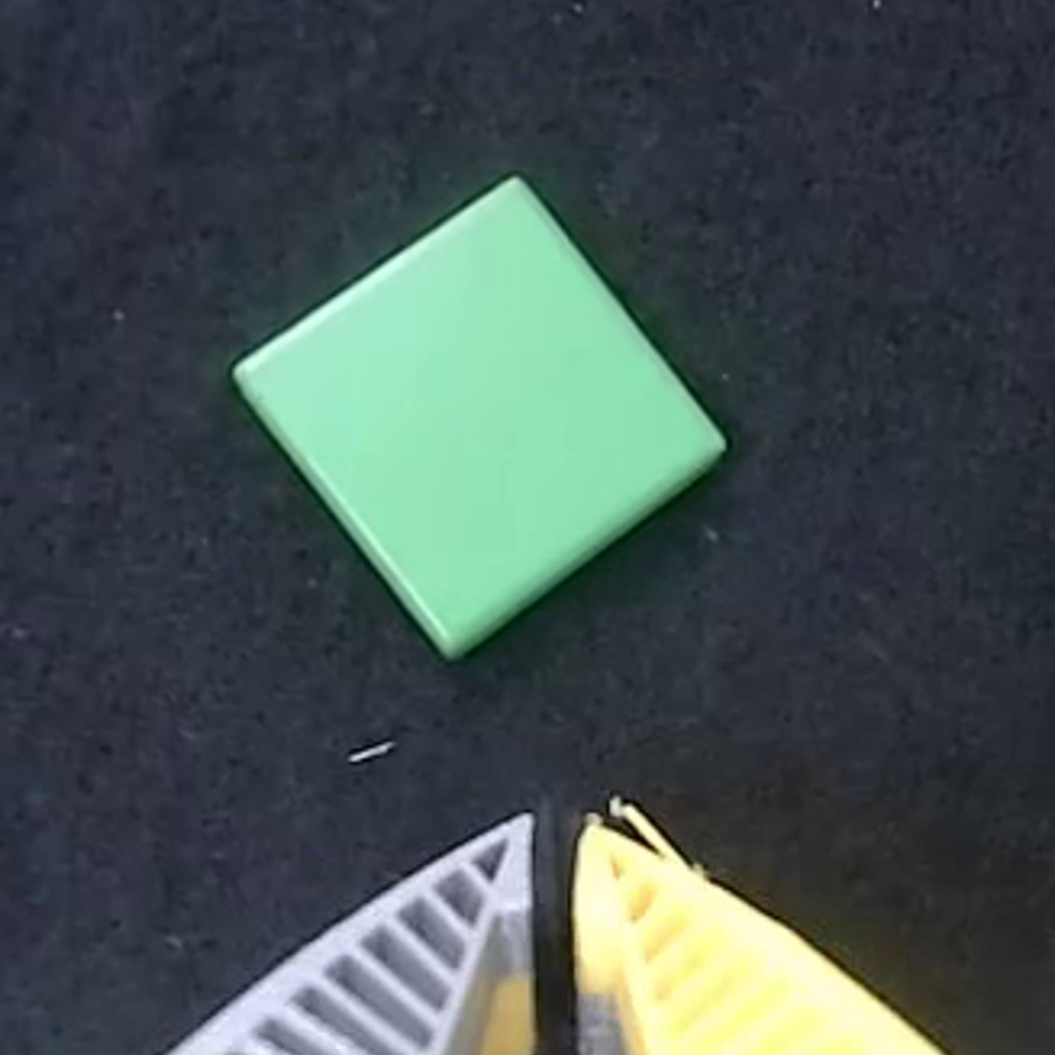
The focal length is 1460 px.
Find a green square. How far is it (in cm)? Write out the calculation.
Position in the image: (479, 417)
Opposite edges: (372, 272), (592, 558)
Span in the image = sqrt((592 - 372)**2 + (558 - 272)**2) = 361 px
True span ~ 3.5 cm
Depth = focal length * true span / span in the image = 1460 * 3.5 / 361 = 14.2 cm
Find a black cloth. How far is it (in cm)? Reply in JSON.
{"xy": [27, 143], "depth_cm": 14.9}
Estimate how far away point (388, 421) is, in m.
0.143
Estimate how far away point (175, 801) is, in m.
0.144
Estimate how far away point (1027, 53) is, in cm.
16.2
